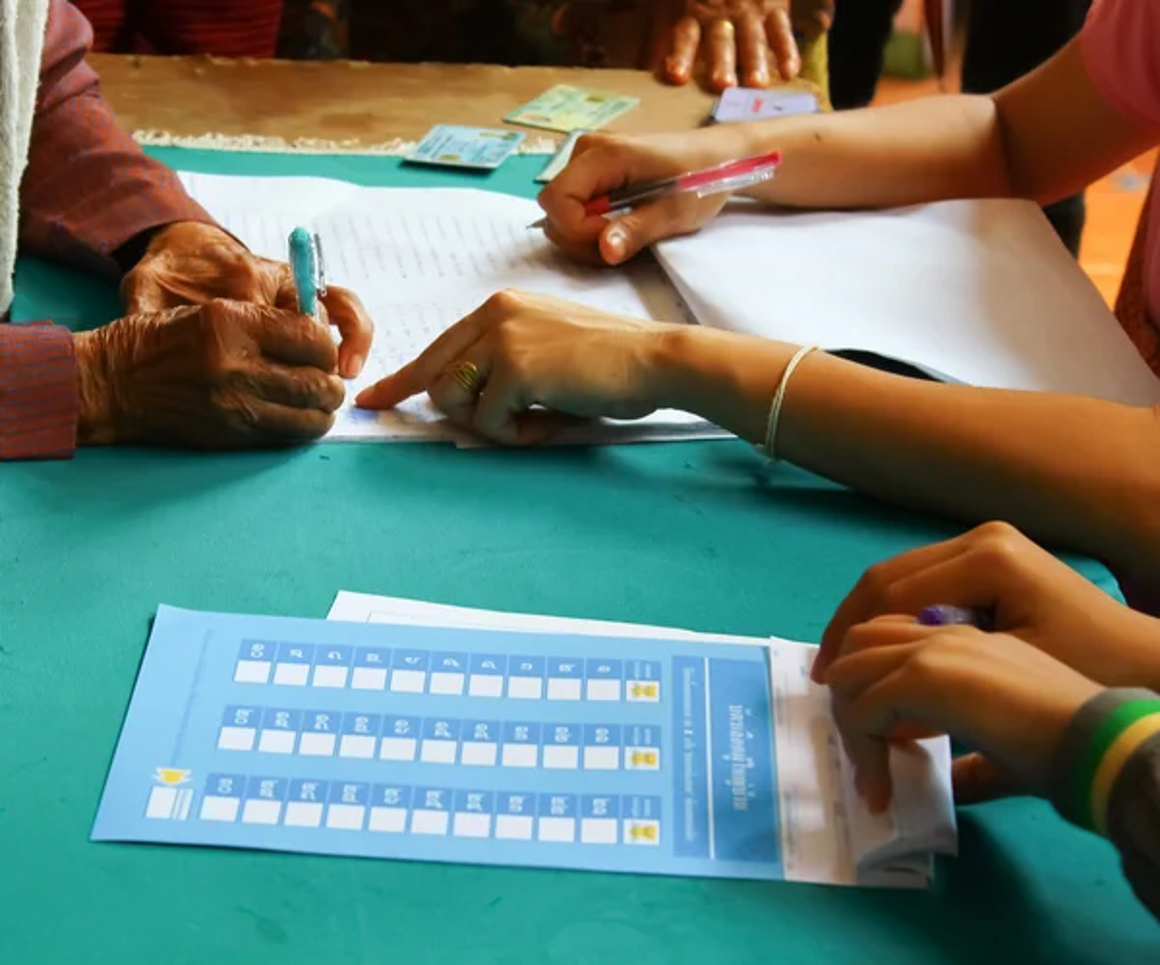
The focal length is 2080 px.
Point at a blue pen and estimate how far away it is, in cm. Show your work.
Position in the image: (308, 269)
Edges: (302, 229), (316, 318)
Size in pixels = sqrt((316 - 302)**2 + (318 - 229)**2) = 90 px
Physical size ~ 4.1 cm
Depth = focal length * physical size / size in pixels = 2080 * 4.1 / 90 = 94.8 cm
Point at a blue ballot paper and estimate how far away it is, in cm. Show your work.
Position in the image: (453, 747)
Edges: (128, 730), (778, 770)
Size in pixels = sqrt((778 - 128)**2 + (770 - 730)**2) = 651 px
Physical size ~ 24.9 cm
Depth = focal length * physical size / size in pixels = 2080 * 24.9 / 651 = 79.6 cm
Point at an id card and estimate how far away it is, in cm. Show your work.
Position in the image: (571, 109)
Edges: (503, 118), (638, 103)
Size in pixels = sqrt((638 - 503)**2 + (118 - 103)**2) = 136 px
Physical size ~ 8.6 cm
Depth = focal length * physical size / size in pixels = 2080 * 8.6 / 136 = 131.5 cm
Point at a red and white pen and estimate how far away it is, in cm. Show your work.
Position in the image: (685, 184)
Edges: (530, 225), (780, 163)
Size in pixels = sqrt((780 - 530)**2 + (225 - 163)**2) = 258 px
Physical size ~ 13.7 cm
Depth = focal length * physical size / size in pixels = 2080 * 13.7 / 258 = 110.4 cm
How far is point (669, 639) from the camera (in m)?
0.844
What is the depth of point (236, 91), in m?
1.310
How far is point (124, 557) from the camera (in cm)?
88.2
